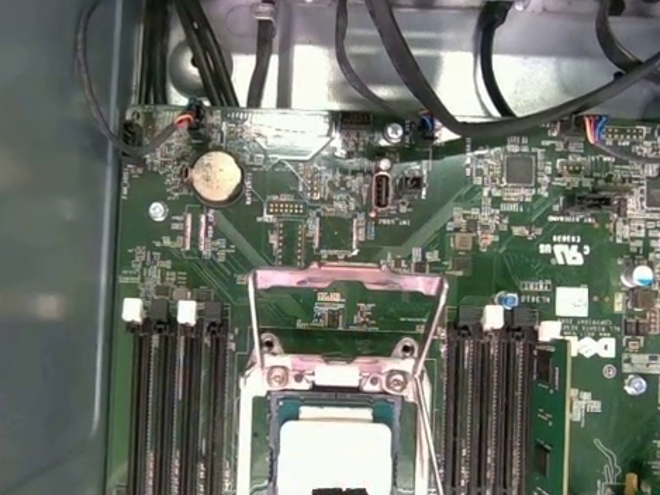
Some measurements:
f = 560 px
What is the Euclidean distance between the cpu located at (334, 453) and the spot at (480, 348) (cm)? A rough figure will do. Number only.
7
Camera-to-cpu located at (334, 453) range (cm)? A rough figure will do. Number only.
21
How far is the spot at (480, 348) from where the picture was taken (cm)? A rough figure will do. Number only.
22
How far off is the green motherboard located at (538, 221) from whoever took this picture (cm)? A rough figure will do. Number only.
23
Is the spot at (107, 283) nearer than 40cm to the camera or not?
Yep
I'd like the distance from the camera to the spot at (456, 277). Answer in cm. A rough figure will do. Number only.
23
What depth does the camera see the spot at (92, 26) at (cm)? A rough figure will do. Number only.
20
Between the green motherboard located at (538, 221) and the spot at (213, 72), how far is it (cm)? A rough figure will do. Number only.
15
